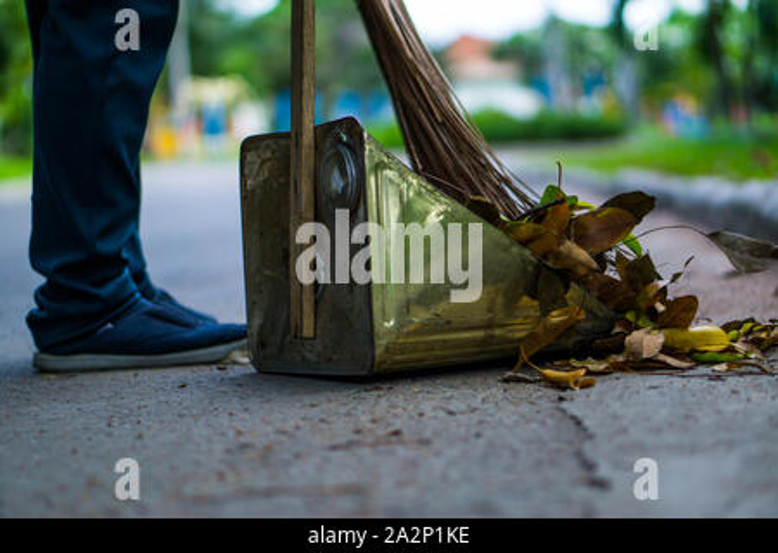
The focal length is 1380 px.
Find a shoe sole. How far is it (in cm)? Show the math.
Position in the image: (133, 360)
Edges: (35, 365), (246, 344)
Size in the image = √((246 − 35)² + (365 − 344)²) = 212 px
Actual size ≈ 26.6 cm
Distance from the camera = focal length × actual size / size in the image = 1380 × 26.6 / 212 = 173.2 cm
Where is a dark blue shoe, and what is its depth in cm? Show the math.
Position in the image: (146, 343)
Edges: (35, 355), (244, 330)
Size in the image = √((244 − 35)² + (355 − 330)²) = 210 px
Actual size ≈ 26.6 cm
Distance from the camera = focal length × actual size / size in the image = 1380 × 26.6 / 210 = 174.8 cm
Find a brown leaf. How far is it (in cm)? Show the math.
Position in the image: (548, 330)
Edges: (514, 368), (580, 308)
Size in the image = √((580 − 514)² + (368 − 308)²) = 89 px
Actual size ≈ 10.0 cm
Distance from the camera = focal length × actual size / size in the image = 1380 × 10.0 / 89 = 155.1 cm
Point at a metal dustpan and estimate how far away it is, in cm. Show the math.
Position in the image: (382, 306)
Edges: (244, 213), (600, 334)
Size in the image = √((600 − 244)² + (334 − 213)²) = 376 px
Actual size ≈ 42.1 cm
Distance from the camera = focal length × actual size / size in the image = 1380 × 42.1 / 376 = 154.5 cm
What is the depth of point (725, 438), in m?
1.285
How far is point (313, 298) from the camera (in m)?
1.552
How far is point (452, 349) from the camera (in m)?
1.544
